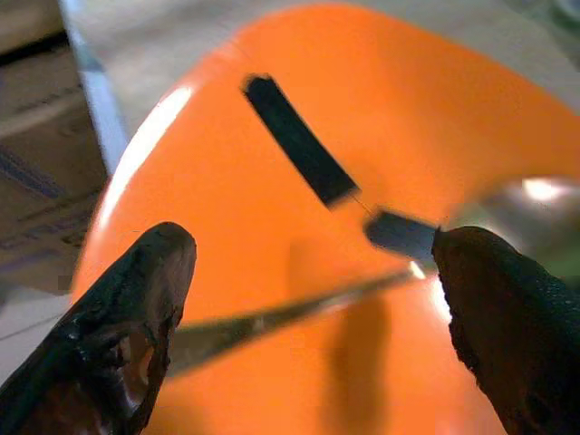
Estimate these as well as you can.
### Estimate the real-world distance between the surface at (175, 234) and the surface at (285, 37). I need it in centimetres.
Approximately 11.6 centimetres

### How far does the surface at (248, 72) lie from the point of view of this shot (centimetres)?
Approximately 16.5 centimetres

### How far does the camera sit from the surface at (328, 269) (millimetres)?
Approximately 134 millimetres

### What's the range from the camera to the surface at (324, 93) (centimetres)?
Approximately 16.2 centimetres

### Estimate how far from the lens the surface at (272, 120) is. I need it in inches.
Approximately 6.3 inches

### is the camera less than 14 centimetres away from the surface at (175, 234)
Yes

